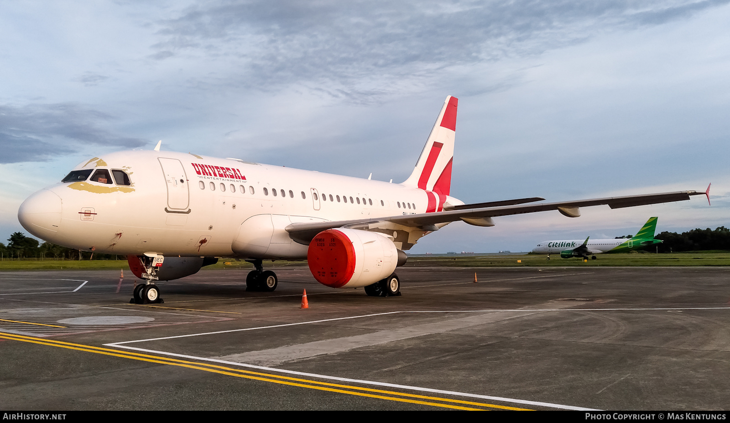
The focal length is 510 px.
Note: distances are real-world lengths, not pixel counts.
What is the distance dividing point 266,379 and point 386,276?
10026 mm

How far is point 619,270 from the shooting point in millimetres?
35469

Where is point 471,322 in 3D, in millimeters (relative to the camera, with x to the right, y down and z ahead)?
(2186, 2289, 10539)

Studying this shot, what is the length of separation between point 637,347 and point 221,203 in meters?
11.7

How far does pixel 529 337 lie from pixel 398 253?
871 cm

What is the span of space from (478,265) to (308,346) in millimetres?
44466

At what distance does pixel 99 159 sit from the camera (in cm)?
1405

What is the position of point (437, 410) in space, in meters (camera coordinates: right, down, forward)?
(0.67, 1.83, 4.73)

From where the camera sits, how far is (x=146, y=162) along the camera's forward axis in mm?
14414

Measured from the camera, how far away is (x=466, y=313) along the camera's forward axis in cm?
1220

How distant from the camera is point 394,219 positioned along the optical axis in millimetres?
16938

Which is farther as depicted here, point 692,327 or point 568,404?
point 692,327

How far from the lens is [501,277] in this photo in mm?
29875

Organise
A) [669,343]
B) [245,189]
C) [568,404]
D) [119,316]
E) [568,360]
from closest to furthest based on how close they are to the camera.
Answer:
[568,404] < [568,360] < [669,343] < [119,316] < [245,189]

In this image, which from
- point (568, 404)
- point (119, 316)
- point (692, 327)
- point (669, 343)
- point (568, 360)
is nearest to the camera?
point (568, 404)

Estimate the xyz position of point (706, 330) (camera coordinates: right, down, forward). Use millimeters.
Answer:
(6271, 2185, 9445)

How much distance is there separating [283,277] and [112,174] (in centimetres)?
1891

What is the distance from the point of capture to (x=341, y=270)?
565 inches

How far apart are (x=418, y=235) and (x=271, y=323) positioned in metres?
9.22

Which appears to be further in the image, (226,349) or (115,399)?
(226,349)

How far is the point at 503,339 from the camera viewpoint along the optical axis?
8.49 m

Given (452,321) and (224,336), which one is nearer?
(224,336)

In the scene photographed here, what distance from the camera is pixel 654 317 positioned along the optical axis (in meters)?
11.3
